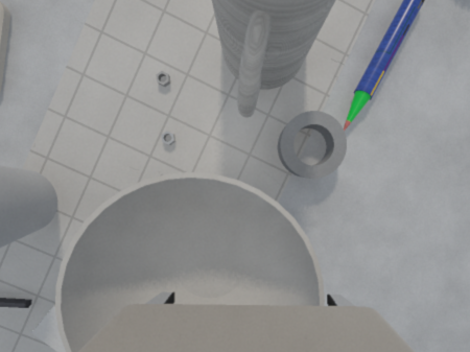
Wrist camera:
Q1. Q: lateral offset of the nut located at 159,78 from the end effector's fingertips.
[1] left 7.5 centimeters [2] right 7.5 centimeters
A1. [1]

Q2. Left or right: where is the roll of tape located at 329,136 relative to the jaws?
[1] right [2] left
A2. [1]

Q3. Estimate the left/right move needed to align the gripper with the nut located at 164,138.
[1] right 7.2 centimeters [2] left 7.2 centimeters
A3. [2]

